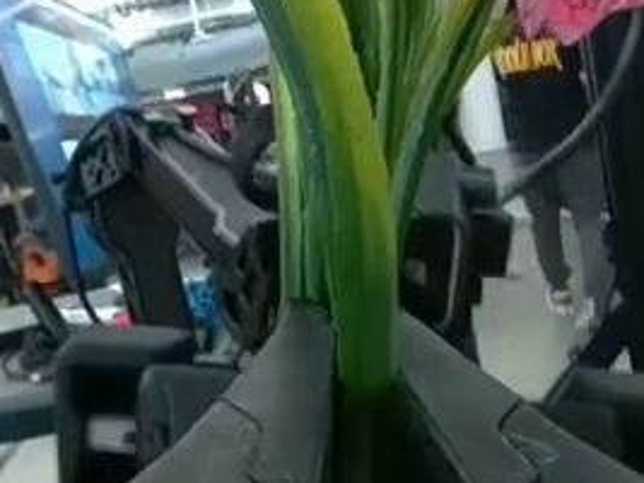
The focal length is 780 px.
Looking through the camera, the spot at (x=61, y=112) is about 982 mm away.
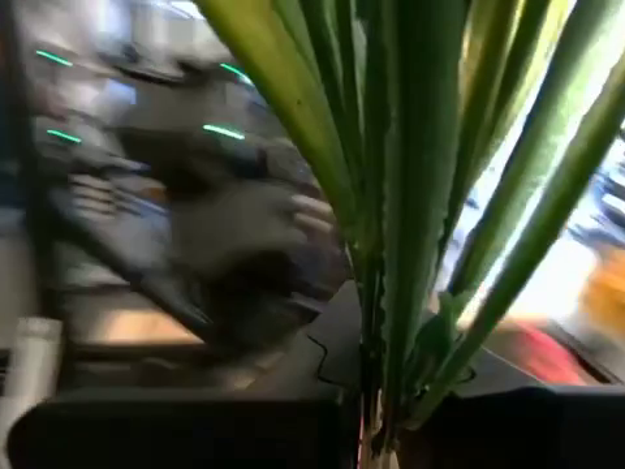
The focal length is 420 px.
Looking through the camera, the spot at (x=89, y=381) is about 545 mm away.
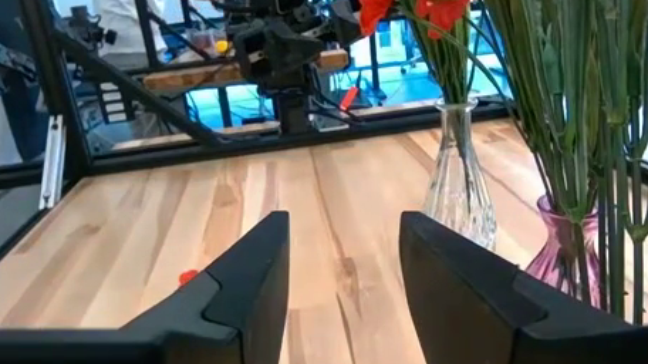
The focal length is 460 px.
Looking through the camera, the spot at (x=530, y=222) is about 450 mm away.
